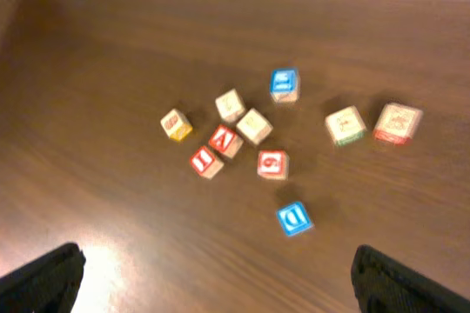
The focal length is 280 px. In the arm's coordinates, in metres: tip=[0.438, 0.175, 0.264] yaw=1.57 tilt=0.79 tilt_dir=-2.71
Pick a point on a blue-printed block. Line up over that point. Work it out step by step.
Blue-printed block: pixel (297, 223)
Going straight down, the gripper lands at: (305, 241)
Error right in the picture ~ -0.004 m
Error up in the picture ~ 0.021 m
Picture right, in the arm's axes = (cos(yaw), sin(yaw)) = (cos(1.57), sin(1.57)) = (0.001, 1.000)
Picture up, in the arm's axes = (-sin(yaw), cos(yaw)) = (-1.000, 0.001)
Move = error right * picture right + error up * picture up = -0.004 * (0.001, 1.000) + 0.021 * (-1.000, 0.001) = (-0.021, -0.004) m
Target = tip + move = (0.438, 0.175) + (-0.021, -0.004) = (0.417, 0.171) m
Length of the move = sqrt((-0.021)**2 + (-0.004)**2) = 0.021 m
Lined up to begin with (within 0.02 m)? 0.021 >= 0.02, so no
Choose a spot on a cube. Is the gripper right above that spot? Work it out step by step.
Cube: pixel (345, 123)
Going straight down, the gripper lands at: (305, 241)
Error right in the picture ~ 0.056 m
Error up in the picture ~ 0.131 m
Picture right, in the arm's axes = (cos(yaw), sin(yaw)) = (cos(1.57), sin(1.57)) = (0.001, 1.000)
Picture up, in the arm's axes = (-sin(yaw), cos(yaw)) = (-1.000, 0.001)
Move = error right * picture right + error up * picture up = 0.056 * (0.001, 1.000) + 0.131 * (-1.000, 0.001) = (-0.131, 0.056) m
Target = tip + move = (0.438, 0.175) + (-0.131, 0.056) = (0.307, 0.231) m
Length of the move = sqrt((-0.131)**2 + 0.056**2) = 0.142 m
Lined up (within 0.02 m)? 0.142 >= 0.02, so no
